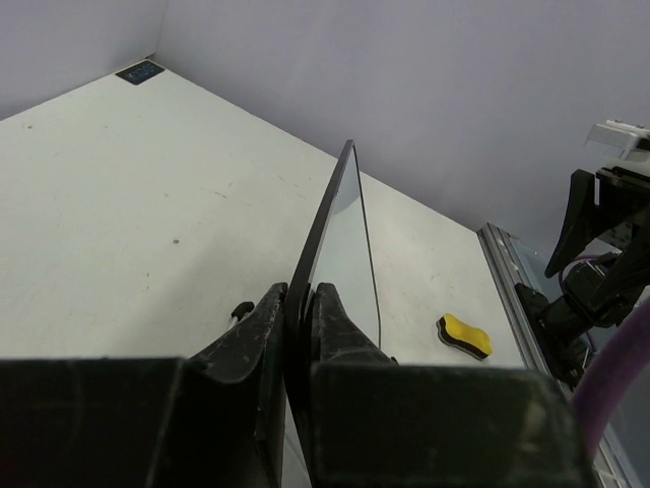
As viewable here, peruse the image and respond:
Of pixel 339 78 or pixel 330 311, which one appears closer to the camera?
pixel 330 311

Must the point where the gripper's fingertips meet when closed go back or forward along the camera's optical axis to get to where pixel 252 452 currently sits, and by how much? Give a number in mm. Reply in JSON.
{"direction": "back", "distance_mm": 85}

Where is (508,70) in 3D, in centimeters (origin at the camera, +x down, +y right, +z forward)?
(-30.4, 32.8, 67.8)

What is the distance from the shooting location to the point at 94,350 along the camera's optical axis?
0.942 ft

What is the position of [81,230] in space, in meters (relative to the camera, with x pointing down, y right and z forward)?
(-0.016, -0.211, 0.354)

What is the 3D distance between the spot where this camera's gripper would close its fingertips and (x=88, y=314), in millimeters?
232

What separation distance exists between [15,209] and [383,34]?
592mm

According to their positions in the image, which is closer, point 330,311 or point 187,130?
point 330,311

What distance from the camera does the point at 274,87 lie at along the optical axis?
28.94 inches

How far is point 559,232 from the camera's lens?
849 mm

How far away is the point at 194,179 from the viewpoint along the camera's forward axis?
0.485 metres

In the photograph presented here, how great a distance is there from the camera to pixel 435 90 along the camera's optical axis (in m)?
0.709

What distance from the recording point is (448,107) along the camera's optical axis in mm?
723

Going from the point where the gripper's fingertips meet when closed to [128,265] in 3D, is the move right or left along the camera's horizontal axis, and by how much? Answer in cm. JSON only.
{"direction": "left", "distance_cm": 16.2}

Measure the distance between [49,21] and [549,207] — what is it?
881 mm

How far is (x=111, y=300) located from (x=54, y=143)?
20.7 cm

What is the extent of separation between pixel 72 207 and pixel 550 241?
889mm

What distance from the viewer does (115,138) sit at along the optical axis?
1.528ft

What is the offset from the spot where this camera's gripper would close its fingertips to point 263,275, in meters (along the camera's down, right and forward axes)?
(0.012, -0.052, 0.278)

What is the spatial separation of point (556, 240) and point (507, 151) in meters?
0.251

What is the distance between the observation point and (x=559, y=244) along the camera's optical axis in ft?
1.455

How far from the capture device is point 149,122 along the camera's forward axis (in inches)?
20.56

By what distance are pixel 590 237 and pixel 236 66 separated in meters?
0.620

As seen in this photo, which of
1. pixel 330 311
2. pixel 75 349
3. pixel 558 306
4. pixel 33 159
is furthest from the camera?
pixel 558 306

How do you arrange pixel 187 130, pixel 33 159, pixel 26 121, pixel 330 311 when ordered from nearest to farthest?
pixel 330 311
pixel 33 159
pixel 26 121
pixel 187 130

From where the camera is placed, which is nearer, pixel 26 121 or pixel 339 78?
pixel 26 121

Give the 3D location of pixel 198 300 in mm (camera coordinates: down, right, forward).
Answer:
(48, -108, 363)
